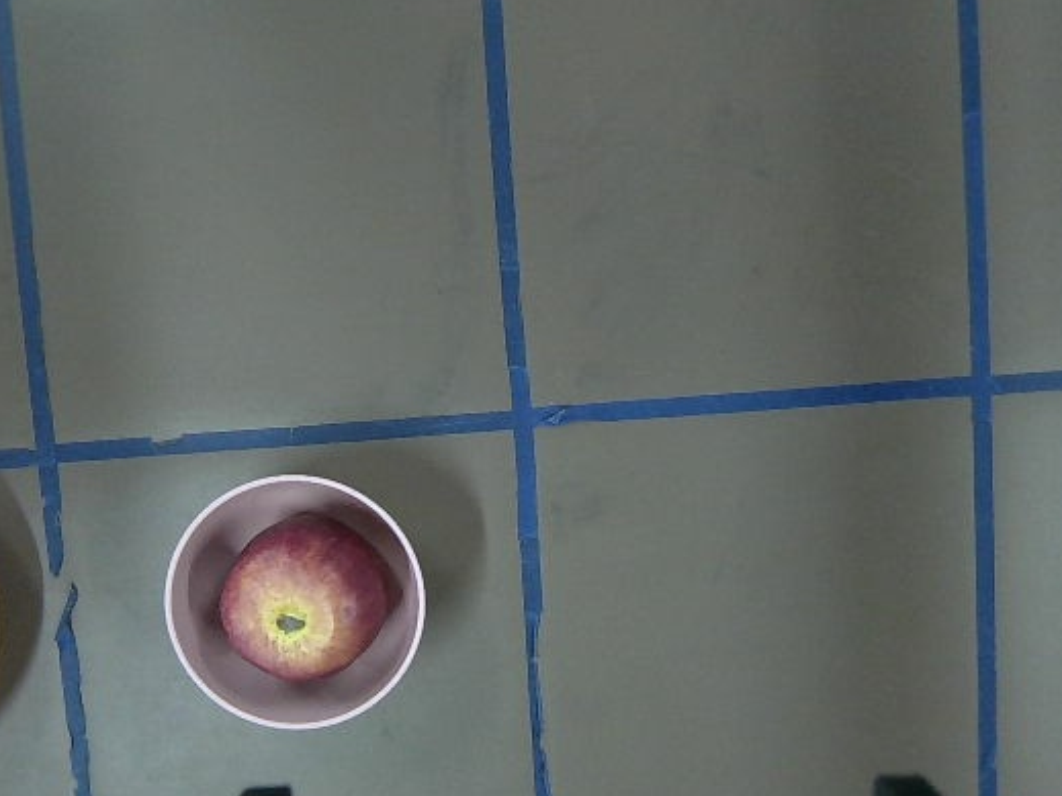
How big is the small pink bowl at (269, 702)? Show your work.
Physical size ≈ 12.3 cm
Edge pixels: (164, 601), (424, 601)
Size in pixels = 424 - 164 = 260 px
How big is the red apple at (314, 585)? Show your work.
Physical size ≈ 7.7 cm
Edge pixels: (261, 666), (351, 530)
Size in pixels = √((351 - 261)² + (666 - 530)²) = 163 px
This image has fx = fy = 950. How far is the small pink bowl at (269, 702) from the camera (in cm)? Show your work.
Distance from the camera = focal length · physical size / size in pixels = 950 · 12.3 / 260 = 44.9 cm
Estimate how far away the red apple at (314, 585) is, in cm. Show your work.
Distance from the camera = focal length · physical size / size in pixels = 950 · 7.7 / 163 = 44.9 cm
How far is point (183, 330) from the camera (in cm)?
48.2
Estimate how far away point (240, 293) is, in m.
0.480
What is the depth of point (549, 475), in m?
0.491
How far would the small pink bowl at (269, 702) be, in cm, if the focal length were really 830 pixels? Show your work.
Distance from the camera = focal length · physical size / size in pixels = 830 · 12.3 / 260 = 39.3 cm
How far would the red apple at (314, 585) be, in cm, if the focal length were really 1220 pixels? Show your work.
Distance from the camera = focal length · physical size / size in pixels = 1220 · 7.7 / 163 = 57.6 cm
